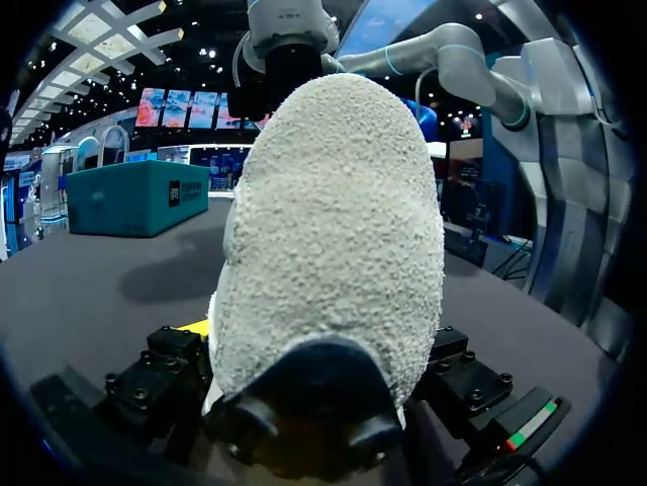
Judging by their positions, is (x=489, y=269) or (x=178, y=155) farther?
(x=178, y=155)

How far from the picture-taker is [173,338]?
0.200 feet

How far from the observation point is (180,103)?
4.100m

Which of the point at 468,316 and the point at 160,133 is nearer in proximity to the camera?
the point at 468,316

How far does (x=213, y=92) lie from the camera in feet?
14.141

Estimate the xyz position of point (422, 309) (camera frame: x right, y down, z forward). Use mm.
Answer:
(28, 18, 51)

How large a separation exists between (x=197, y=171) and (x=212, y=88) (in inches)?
238.92

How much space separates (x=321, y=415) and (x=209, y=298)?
162mm

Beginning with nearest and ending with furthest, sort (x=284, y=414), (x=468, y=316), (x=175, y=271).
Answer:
(x=284, y=414) → (x=468, y=316) → (x=175, y=271)

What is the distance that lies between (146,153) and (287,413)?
22.217 feet

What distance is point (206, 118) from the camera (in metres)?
4.517

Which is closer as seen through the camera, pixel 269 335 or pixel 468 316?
pixel 269 335

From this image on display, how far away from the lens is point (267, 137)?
0.183 ft

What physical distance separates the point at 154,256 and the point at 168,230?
160mm

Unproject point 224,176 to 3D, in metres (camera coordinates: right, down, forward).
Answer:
(-2.431, -1.741, 5.125)

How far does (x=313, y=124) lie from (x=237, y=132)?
6.062 metres

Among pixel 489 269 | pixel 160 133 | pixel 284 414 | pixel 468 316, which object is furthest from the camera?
pixel 160 133

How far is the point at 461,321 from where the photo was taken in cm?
16.1

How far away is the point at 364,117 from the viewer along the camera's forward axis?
55 millimetres

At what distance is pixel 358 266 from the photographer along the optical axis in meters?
0.050

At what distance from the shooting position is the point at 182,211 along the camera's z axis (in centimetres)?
43.6

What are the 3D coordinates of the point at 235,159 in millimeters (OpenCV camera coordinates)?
(-2157, -2189, 5071)

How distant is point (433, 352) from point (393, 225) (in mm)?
51
